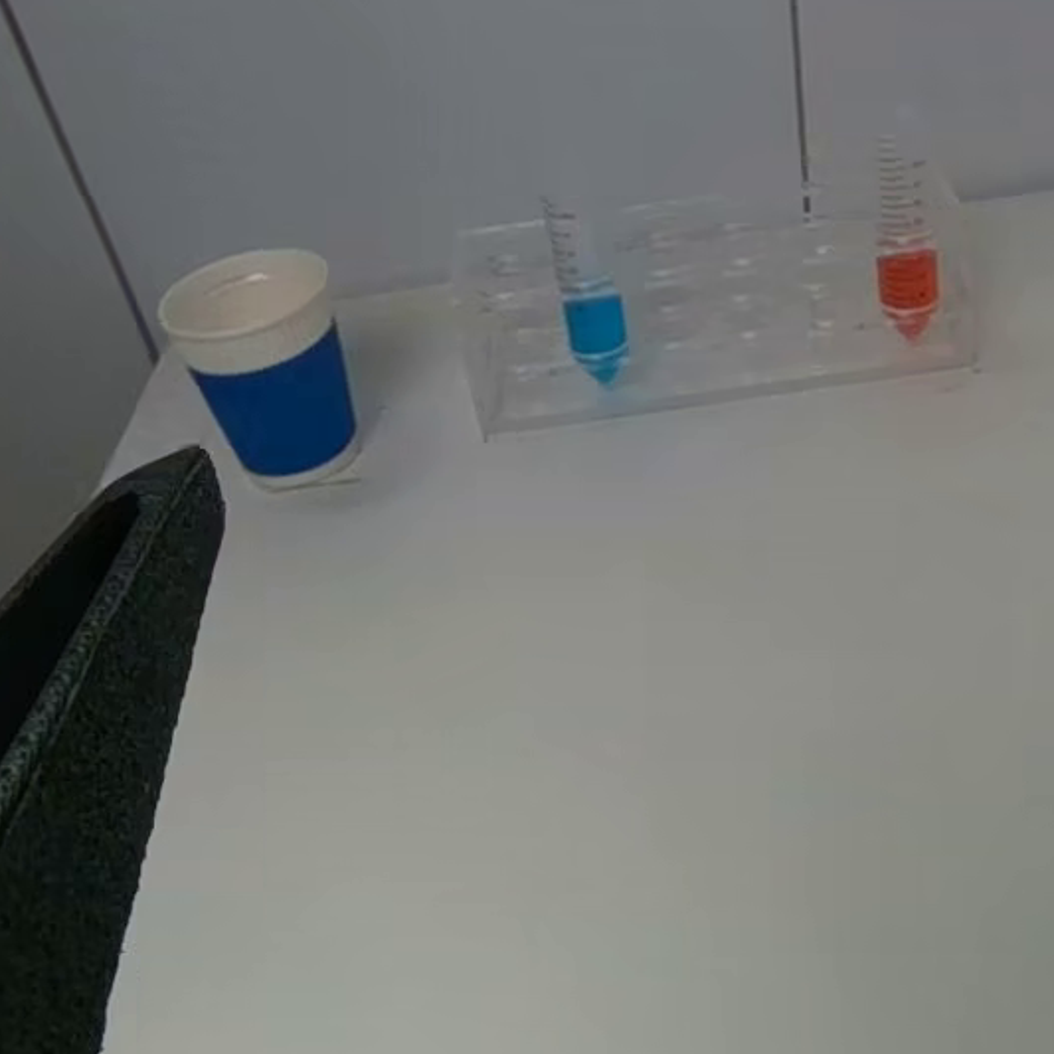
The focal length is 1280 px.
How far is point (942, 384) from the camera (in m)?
0.597
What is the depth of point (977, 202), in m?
0.733
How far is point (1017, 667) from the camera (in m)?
0.453
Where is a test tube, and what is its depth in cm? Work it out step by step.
Pixel: (594, 307)
Endpoints: (573, 213), (607, 382)
Size in the image = sqrt((607 - 573)^2 + (382 - 213)^2) = 172 px
True size ≈ 8.2 cm
Distance = focal length * true size / size in the image = 1280 * 8.2 / 172 = 61.0 cm
